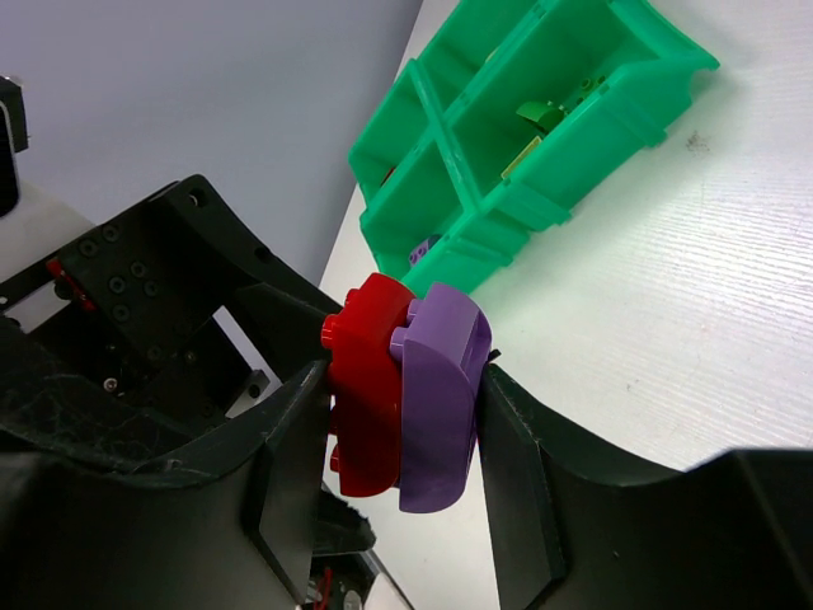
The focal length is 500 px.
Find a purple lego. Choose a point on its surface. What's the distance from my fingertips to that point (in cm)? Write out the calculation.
Where the fingertips would meet: pixel (402, 373), depth ≈ 14.9 cm
Purple lego: pixel (441, 348), depth ≈ 12.3 cm
Ahead = object depth - fingertip depth = 12.3 - 14.9 = -2.6 cm
Right of the fingertips ≈ 1.0 cm
Down from the fingertips ≈ -1.0 cm
Distance = √(ahead² + right² + down²) = √((-2.6)² + 1.0² + (-1.0)²) = 3.0 cm
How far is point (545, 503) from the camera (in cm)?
7.2
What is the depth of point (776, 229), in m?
0.296
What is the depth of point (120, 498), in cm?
4.3
